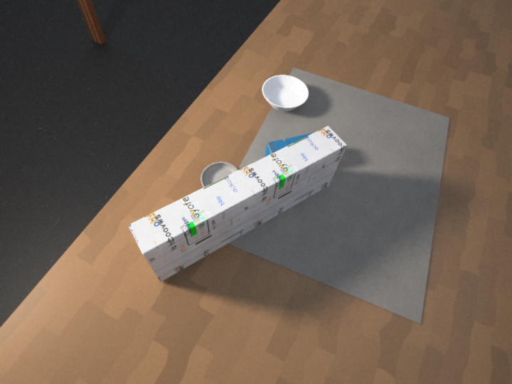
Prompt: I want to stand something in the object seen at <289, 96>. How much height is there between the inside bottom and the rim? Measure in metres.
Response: ~0.015 m.

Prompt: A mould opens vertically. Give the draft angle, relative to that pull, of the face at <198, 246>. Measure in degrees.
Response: ~0 deg.

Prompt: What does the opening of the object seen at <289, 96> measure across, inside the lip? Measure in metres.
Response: ~0.067 m.

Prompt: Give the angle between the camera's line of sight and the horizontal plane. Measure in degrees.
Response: ~59 deg.

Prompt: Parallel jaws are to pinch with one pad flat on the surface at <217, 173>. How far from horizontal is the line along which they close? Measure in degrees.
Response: ~90 deg.

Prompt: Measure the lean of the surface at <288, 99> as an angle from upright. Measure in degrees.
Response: ~90 deg.

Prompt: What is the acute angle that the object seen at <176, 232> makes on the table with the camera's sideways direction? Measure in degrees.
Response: ~33 deg.

